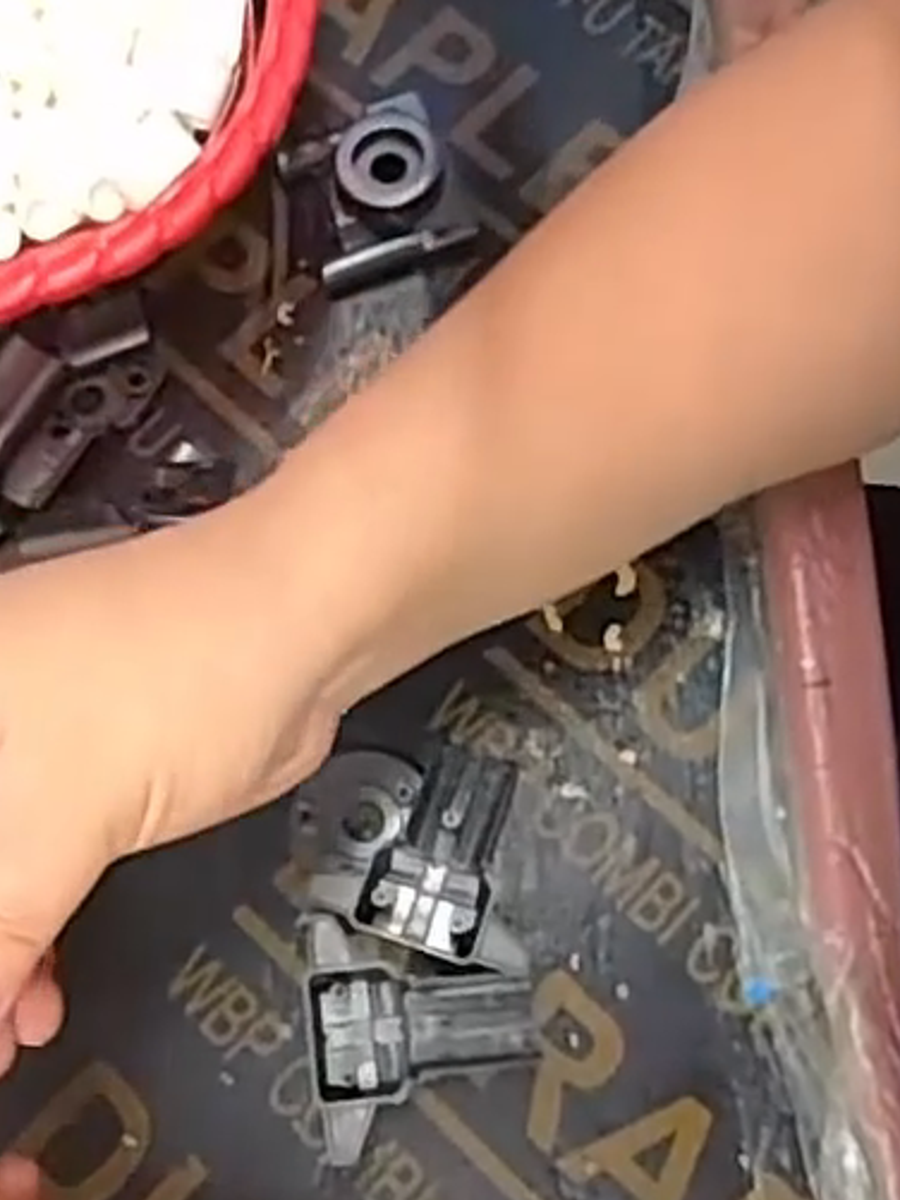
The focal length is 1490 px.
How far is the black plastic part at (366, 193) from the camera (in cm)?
45.0
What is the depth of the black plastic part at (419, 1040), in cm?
37.7
